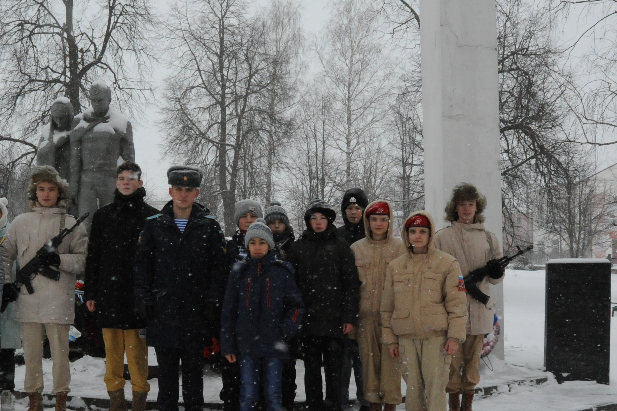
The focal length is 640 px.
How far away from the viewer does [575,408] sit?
548cm

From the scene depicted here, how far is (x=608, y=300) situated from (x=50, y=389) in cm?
547

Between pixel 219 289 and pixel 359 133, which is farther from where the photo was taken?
pixel 359 133

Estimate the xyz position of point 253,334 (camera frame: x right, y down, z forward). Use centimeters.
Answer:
(-37, 85, 419)

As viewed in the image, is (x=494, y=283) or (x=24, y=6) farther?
(x=24, y=6)

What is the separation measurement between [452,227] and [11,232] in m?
3.49

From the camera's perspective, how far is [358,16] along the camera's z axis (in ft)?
74.3

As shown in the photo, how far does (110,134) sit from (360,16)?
16.9 m

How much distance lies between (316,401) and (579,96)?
8.09 m

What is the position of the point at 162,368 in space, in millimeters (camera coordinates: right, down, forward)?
(-1048, 1161, 4436)

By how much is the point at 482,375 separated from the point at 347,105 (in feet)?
54.6

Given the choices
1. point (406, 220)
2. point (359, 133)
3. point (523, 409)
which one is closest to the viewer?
point (406, 220)

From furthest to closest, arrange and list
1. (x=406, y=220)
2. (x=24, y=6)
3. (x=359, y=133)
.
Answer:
(x=359, y=133)
(x=24, y=6)
(x=406, y=220)

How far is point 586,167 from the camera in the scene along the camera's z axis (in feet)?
70.8

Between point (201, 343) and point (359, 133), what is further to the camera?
point (359, 133)

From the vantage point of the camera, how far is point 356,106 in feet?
73.7

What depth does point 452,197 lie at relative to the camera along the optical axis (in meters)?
5.43

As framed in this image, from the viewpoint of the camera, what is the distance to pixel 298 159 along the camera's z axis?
79.8 ft

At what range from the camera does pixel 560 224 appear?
25.8 metres

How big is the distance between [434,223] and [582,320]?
246 cm

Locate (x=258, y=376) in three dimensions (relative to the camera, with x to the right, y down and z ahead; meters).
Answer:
(-0.35, 1.16, 4.27)

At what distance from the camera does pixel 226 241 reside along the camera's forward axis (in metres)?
4.97

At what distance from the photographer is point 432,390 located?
426 centimetres
